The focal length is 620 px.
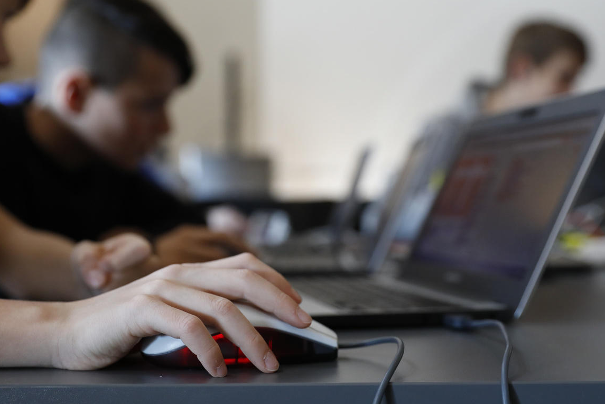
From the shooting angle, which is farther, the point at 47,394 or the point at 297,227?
the point at 297,227

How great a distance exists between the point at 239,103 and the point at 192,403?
4227 millimetres

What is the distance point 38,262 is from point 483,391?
0.73 metres

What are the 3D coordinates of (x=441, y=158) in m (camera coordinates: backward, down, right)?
(-1.34, -0.09, 0.30)

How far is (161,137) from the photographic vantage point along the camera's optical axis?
1.69m

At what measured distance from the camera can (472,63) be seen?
14.6 ft

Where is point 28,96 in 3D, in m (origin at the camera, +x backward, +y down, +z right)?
(-1.91, -0.33, -0.85)

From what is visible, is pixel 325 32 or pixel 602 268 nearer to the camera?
pixel 602 268

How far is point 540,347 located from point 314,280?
0.48m

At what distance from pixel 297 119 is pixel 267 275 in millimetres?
4226

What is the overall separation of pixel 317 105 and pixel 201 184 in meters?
1.56

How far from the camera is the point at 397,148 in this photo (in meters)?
4.62

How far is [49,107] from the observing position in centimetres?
156

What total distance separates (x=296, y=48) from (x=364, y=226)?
2.47m

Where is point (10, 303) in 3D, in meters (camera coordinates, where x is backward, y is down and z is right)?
(-0.43, 0.07, -0.20)

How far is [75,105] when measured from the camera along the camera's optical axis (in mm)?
1507

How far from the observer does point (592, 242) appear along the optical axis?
1.42m

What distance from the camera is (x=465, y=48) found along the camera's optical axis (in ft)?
14.6

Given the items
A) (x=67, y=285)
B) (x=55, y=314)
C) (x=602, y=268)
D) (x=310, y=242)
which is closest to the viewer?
(x=55, y=314)

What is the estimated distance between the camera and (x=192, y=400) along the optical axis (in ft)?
1.15

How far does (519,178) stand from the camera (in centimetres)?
72

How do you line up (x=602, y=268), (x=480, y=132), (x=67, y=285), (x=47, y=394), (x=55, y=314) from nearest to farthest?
(x=47, y=394), (x=55, y=314), (x=67, y=285), (x=480, y=132), (x=602, y=268)
